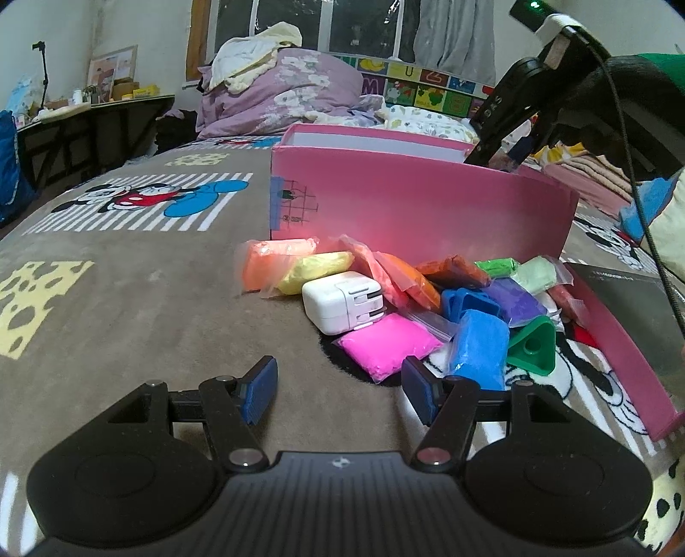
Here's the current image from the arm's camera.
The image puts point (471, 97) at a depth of 150.2 centimetres.
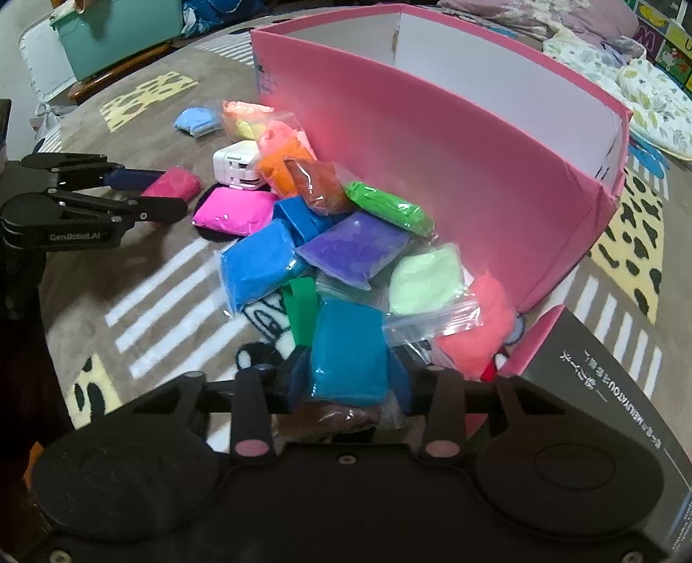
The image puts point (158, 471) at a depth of 4.3 centimetres.
